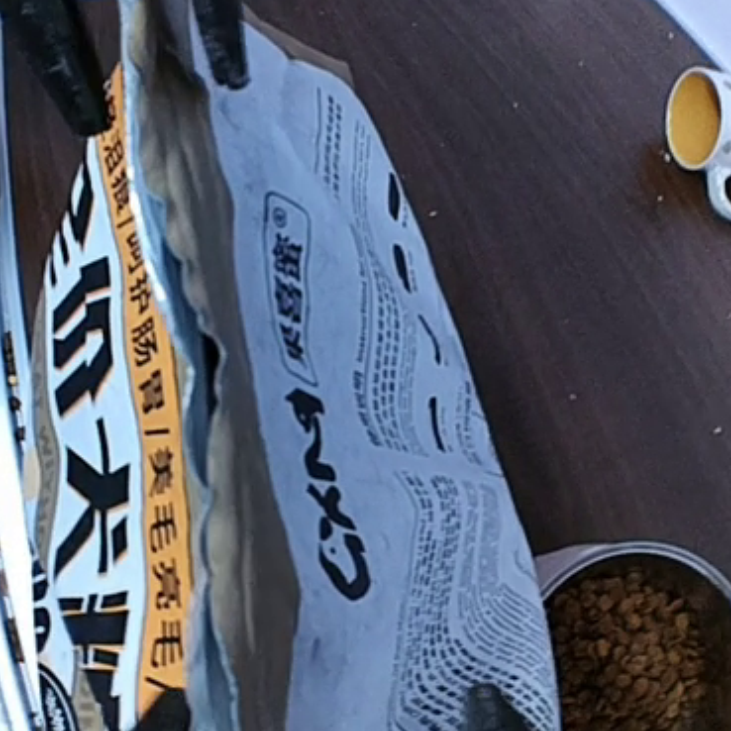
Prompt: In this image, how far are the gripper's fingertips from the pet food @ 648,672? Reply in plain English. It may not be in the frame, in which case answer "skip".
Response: About 25.7 centimeters.

